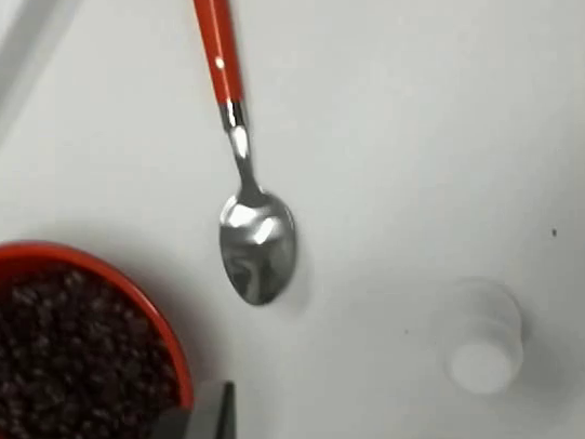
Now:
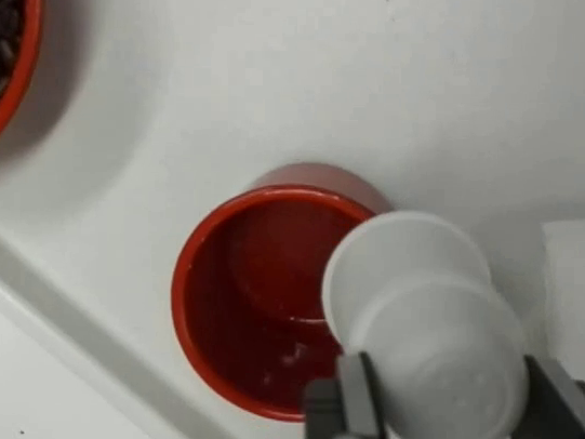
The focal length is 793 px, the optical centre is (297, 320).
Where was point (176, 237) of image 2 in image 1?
out of view
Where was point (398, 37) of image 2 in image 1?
[452, 380]
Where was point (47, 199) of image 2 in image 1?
out of view
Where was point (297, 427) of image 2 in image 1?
out of view
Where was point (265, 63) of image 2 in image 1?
[353, 403]
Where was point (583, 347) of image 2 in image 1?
out of view
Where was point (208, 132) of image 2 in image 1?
out of view
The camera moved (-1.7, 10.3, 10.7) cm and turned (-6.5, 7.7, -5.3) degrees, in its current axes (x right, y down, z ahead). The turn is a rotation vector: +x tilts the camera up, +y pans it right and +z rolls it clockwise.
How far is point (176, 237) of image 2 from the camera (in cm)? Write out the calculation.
Match in image 1: out of view, so can't triangulate
Estimated depth ≈ 36.2 cm
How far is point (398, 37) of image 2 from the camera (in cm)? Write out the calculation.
Match in image 1: (452, 380)
Lens distortion: small
Corrected for the turn = (452, 380) rotated by (6.5, -7.7, 5.3) degrees = (341, 299)
Disparity in y = 299 - 37 = 262 px
Pixels from centre = 299 - 320 = -21 px
Depth = (focal length * move down - pixels from centre * move ahead) / disparity = (793 * 10.3 - (-21) * 10.7) / 262 = (8167.9 - (-224.7)) / 262 = 8392.6 / 262 = 32.0 cm
